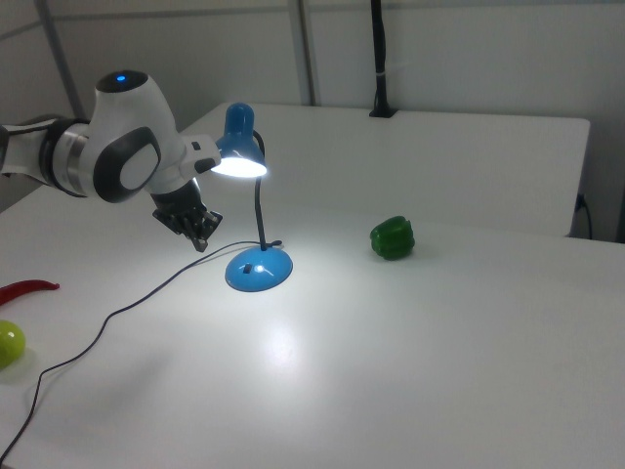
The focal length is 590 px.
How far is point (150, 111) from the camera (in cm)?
80.2
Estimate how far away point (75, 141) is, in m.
0.773
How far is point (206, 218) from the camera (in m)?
0.974
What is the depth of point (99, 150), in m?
0.756
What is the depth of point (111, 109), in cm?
77.2
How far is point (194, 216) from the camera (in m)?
0.970
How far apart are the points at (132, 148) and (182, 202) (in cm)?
16.9
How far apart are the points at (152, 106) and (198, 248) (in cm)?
31.6
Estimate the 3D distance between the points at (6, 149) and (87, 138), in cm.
9.8
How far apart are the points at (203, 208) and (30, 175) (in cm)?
26.7
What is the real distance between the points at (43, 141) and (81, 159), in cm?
7.5
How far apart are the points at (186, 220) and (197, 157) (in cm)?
12.8
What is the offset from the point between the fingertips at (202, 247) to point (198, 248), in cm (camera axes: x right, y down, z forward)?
-0.4, 0.1, -1.6
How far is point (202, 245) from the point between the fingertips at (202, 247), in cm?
2.1
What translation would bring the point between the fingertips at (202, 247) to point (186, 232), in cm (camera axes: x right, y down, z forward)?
-2.0, -2.8, -4.6
